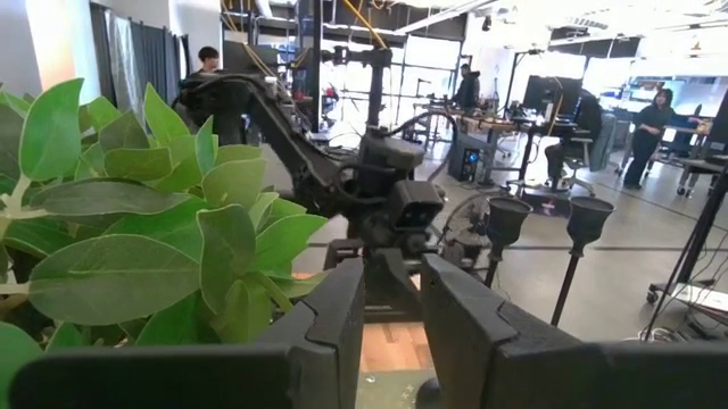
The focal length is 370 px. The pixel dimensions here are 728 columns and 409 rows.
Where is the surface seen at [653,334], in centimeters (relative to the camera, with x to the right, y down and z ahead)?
(166.0, 72.7, 207.5)

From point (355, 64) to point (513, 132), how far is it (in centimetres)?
406.2

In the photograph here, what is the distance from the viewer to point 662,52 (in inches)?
184.30

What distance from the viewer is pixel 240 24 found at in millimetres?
5179

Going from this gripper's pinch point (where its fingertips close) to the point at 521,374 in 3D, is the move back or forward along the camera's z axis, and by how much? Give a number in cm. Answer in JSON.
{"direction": "back", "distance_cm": 5.4}

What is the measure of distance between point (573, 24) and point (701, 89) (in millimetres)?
1740

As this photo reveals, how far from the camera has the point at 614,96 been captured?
16.231ft

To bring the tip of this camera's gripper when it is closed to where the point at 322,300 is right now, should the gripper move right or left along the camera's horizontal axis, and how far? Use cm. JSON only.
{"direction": "left", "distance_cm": 1.8}

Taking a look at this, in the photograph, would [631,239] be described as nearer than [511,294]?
No

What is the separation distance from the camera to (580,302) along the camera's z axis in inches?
94.21

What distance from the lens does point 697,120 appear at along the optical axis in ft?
15.261

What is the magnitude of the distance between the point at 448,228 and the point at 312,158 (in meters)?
2.315

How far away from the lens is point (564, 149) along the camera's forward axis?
419.1cm

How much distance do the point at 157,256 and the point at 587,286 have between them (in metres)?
3.056

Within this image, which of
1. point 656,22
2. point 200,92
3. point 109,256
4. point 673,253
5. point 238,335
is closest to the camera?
point 109,256

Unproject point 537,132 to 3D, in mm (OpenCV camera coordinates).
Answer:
(2069, -871, 4310)

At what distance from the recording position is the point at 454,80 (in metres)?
5.107

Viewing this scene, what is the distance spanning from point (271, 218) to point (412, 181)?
0.283m

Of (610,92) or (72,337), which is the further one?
(610,92)

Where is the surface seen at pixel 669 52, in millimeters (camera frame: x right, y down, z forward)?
(3920, -1955, 4652)

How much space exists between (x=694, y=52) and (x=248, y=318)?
6.373 metres

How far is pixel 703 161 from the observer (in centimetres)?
213.2

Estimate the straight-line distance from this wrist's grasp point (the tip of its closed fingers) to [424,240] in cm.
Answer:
30.5

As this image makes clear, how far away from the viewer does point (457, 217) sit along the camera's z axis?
2670 mm

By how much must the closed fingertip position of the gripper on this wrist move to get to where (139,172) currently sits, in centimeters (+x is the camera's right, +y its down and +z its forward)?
(-8.2, -3.0, 1.0)

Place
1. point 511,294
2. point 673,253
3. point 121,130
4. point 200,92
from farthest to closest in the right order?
point 673,253, point 511,294, point 200,92, point 121,130

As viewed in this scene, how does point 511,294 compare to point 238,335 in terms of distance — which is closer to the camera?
point 238,335
